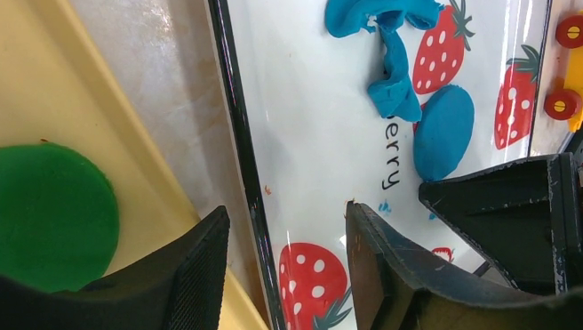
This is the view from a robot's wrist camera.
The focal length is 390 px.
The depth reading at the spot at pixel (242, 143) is 14.5 cm.
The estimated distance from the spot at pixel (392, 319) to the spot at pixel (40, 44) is 11.8 cm.
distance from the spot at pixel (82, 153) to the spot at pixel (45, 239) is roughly 2.9 cm
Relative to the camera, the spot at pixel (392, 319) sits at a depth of 8.5 cm.
